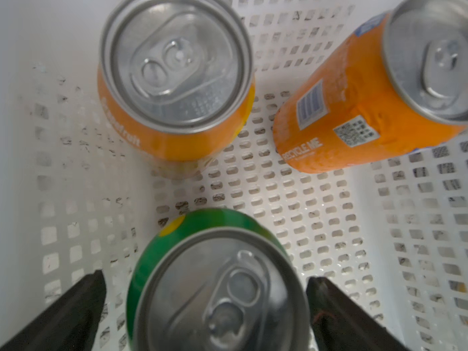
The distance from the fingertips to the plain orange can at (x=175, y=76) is 80mm.
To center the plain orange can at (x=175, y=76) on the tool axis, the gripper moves 10mm left and 77mm up.
